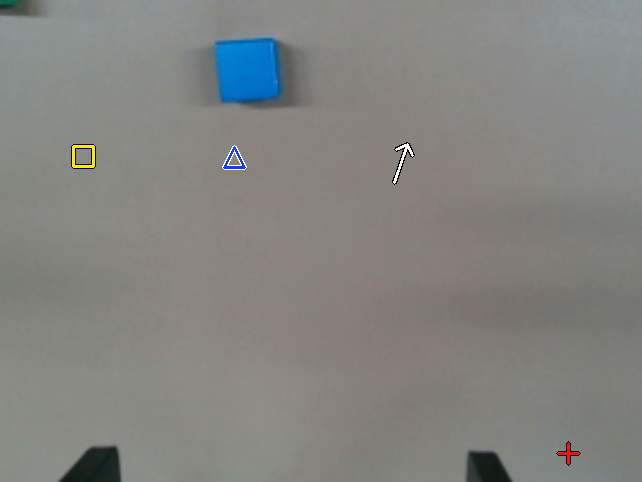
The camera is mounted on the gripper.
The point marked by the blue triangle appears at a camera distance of 57.6 cm.
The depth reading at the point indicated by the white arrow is 56.9 cm.
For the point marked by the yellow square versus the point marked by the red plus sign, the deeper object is the point marked by the red plus sign.
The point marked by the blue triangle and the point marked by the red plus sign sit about 50.9 cm from each other.
